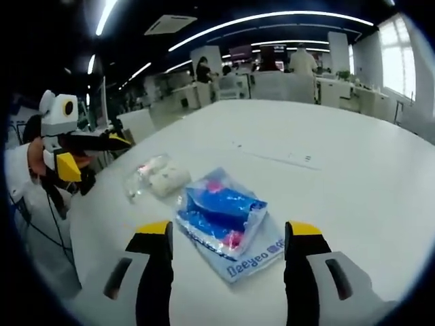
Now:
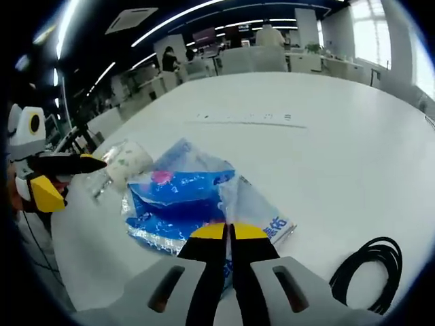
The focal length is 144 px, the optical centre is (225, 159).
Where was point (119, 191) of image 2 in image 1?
[156, 198]
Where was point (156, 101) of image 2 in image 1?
[190, 116]
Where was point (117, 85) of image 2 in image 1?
[150, 85]
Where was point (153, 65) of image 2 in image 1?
[188, 72]
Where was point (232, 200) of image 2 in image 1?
[257, 223]
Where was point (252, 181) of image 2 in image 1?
[270, 212]
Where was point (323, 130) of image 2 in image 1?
[335, 174]
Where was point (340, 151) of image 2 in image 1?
[344, 196]
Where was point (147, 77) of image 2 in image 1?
[180, 82]
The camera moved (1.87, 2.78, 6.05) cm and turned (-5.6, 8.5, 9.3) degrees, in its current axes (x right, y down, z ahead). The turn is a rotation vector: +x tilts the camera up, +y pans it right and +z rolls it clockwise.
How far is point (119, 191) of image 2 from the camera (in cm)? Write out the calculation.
Same point in image 1: (156, 198)
Lens distortion: too large to triangulate
Estimated depth ~ 22.2 cm
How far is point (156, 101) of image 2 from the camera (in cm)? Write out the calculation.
Same point in image 1: (190, 116)
Lens distortion: too large to triangulate
Estimated depth ~ 68.8 cm
